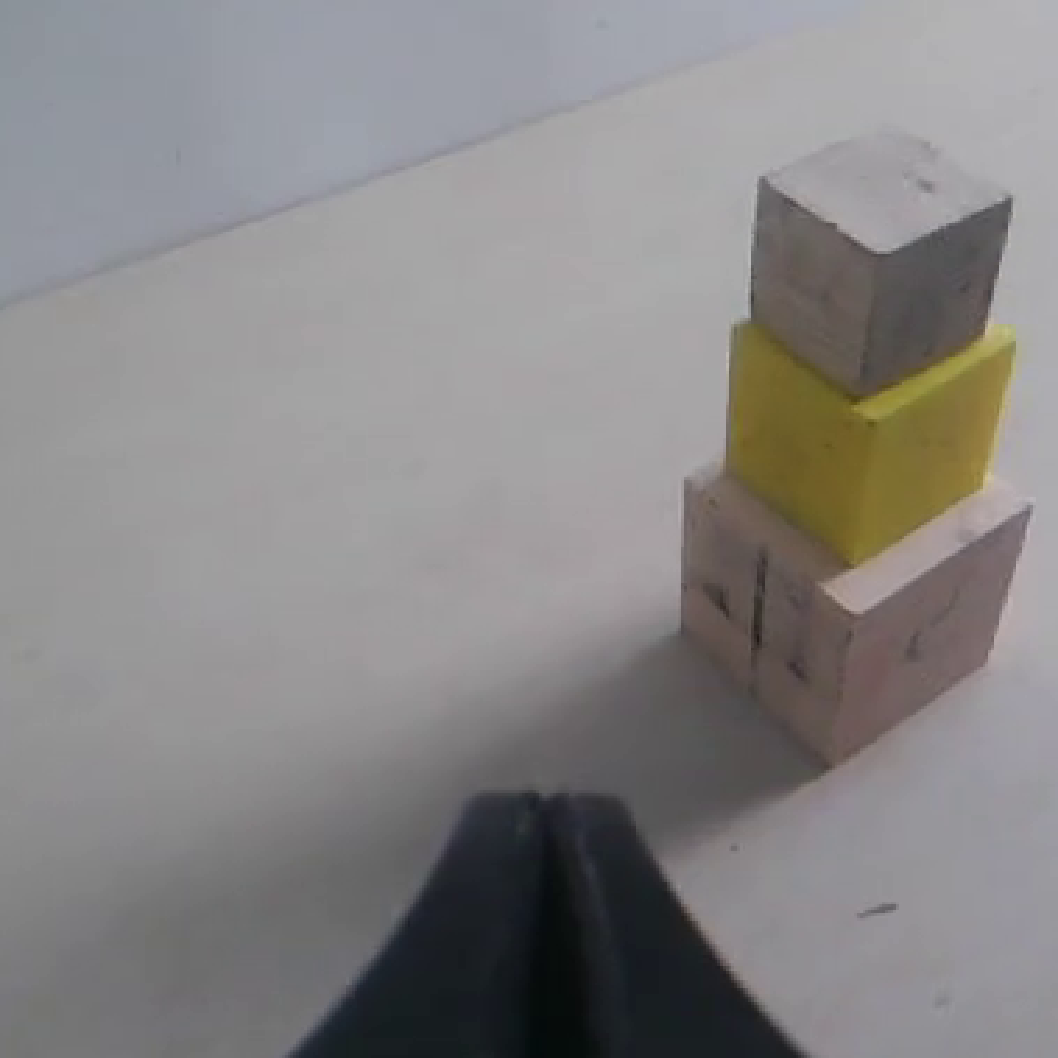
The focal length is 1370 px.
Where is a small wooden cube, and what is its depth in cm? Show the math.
Location: (877, 241)
Edge pixels: (842, 385), (901, 135)
Apparent size = sqrt((901 - 842)^2 + (385 - 135)^2) = 257 px
Real size: about 7.3 cm
Distance = focal length * real size / apparent size = 1370 * 7.3 / 257 = 38.9 cm
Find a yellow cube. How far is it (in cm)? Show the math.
Location: (866, 467)
Edge pixels: (727, 440), (992, 446)
Apparent size = sqrt((992 - 727)^2 + (446 - 440)^2) = 265 px
Real size: about 8.2 cm
Distance = focal length * real size / apparent size = 1370 * 8.2 / 265 = 42.4 cm
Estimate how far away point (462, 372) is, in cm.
62.6
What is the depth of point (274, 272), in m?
0.69
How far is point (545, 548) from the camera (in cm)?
54.7
